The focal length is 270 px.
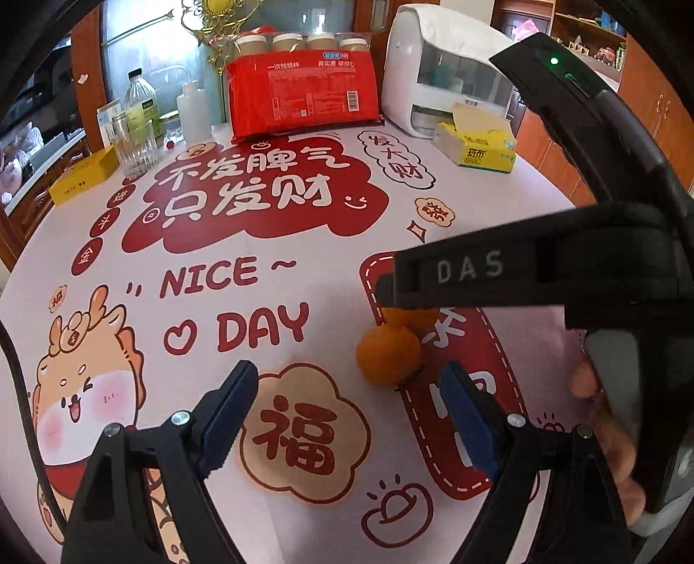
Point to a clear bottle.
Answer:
[139,100]

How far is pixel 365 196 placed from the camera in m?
0.29

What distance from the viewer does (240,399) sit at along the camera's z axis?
0.09 meters

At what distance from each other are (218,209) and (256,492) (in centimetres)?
27.1

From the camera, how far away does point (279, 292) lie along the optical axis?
20.3 cm

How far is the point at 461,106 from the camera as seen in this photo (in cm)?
36.3

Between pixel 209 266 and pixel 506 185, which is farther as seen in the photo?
pixel 506 185

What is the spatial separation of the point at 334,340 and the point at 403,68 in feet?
1.59

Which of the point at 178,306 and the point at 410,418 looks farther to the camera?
the point at 178,306

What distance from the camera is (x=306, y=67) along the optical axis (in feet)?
1.05

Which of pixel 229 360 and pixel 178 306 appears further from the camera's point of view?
pixel 178 306

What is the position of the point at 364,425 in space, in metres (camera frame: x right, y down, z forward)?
(0.012, 0.080, 0.149)

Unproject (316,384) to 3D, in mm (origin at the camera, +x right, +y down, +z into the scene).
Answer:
(-19, 57, 163)

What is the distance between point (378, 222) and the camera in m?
0.27

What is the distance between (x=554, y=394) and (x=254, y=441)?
234mm

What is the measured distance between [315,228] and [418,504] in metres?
0.24

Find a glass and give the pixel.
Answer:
[132, 145]

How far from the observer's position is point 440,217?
0.28m

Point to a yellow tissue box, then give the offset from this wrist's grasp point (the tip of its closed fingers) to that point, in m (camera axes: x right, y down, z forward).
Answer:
(477, 145), offset (0.218, -0.281, 0.221)

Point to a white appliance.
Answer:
[438,65]

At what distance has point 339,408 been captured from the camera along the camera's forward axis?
0.15 meters
